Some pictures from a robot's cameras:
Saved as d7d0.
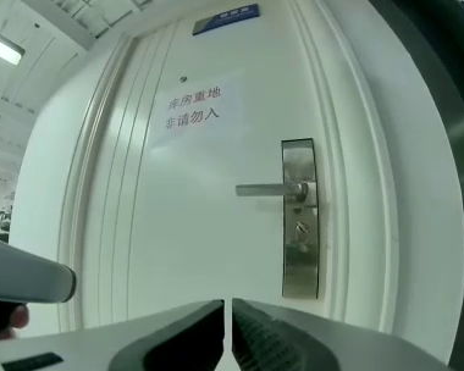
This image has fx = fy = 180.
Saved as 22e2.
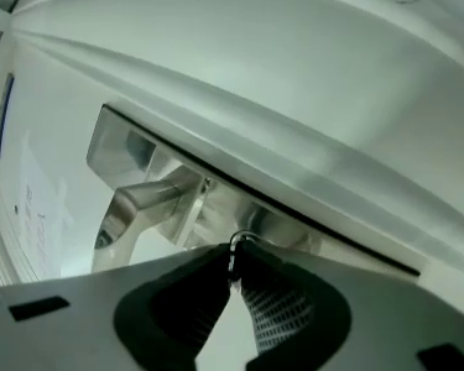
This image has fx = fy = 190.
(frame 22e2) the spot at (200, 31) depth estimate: 0.081 m
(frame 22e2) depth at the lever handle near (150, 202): 0.108 m
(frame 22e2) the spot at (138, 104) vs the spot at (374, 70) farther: the spot at (138, 104)
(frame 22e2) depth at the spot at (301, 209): 0.117 m
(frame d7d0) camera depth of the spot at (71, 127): 0.792 m
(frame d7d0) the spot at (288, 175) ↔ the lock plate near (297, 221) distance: 0.101 m
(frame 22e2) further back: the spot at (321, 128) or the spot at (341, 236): the spot at (341, 236)
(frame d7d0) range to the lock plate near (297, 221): 0.352 m
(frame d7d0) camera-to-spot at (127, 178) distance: 0.568 m
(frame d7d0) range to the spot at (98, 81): 0.803 m
